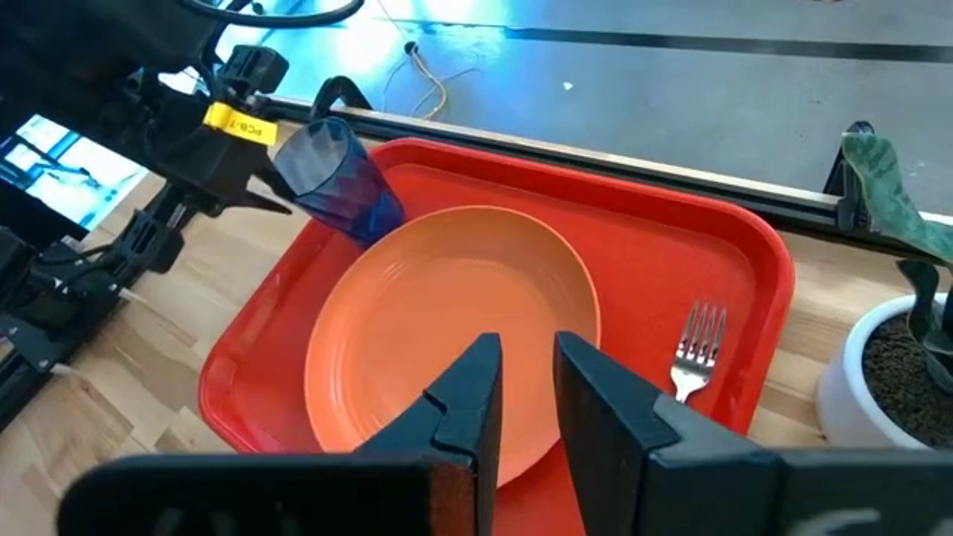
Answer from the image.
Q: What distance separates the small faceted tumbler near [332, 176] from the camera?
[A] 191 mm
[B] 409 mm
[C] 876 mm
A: B
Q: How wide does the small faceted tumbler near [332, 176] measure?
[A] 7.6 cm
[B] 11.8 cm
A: A
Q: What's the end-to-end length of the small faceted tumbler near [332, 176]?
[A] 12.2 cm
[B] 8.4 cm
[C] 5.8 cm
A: A
